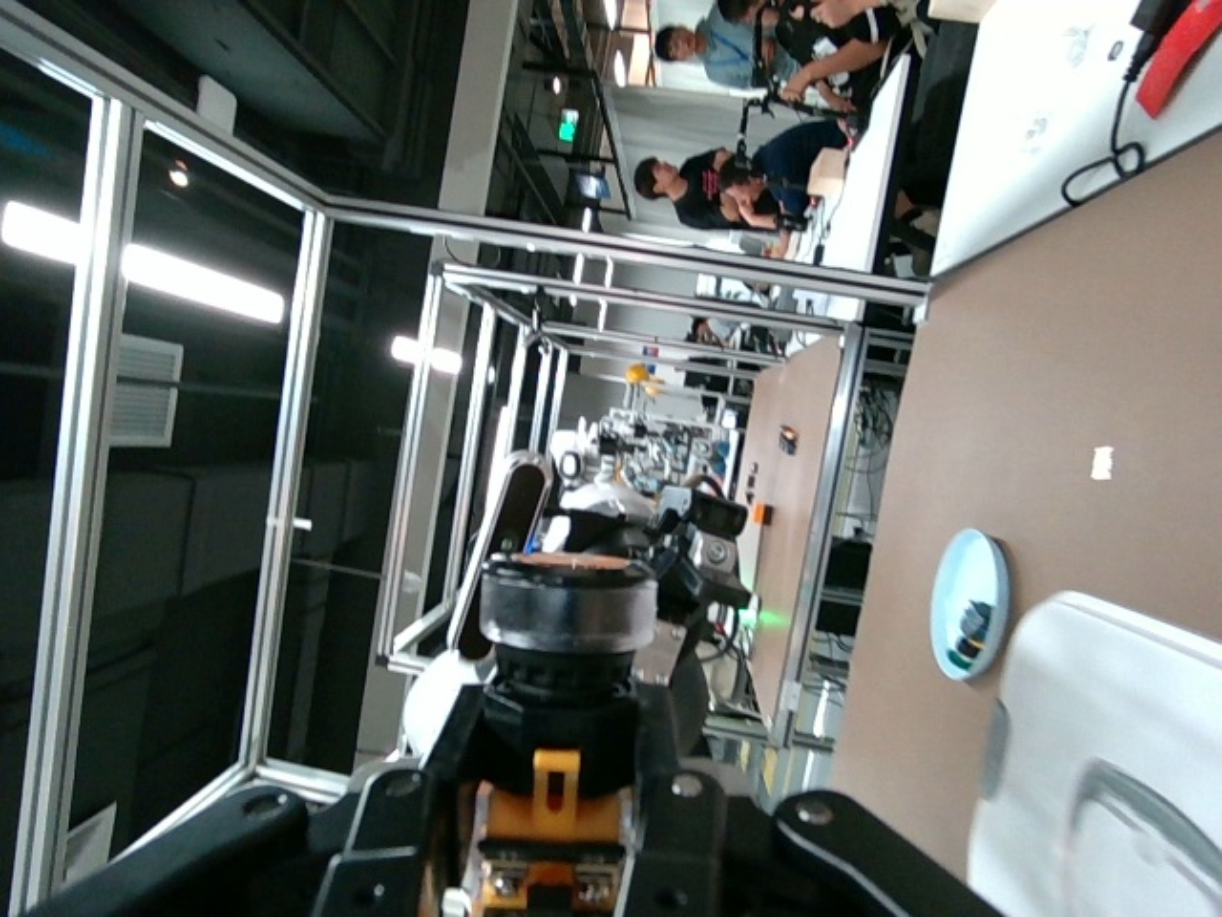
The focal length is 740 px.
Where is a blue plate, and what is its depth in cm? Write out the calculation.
Position in the image: (969, 610)
Endpoints: (962, 680), (977, 531)
Span in the image = √((977 - 962)² + (680 - 531)²) = 150 px
Physical span ≈ 18.1 cm
Distance = focal length × physical span / span in the image = 740 × 18.1 / 150 = 89.3 cm
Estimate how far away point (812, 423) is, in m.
2.316
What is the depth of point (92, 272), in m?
0.896
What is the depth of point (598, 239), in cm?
136.2
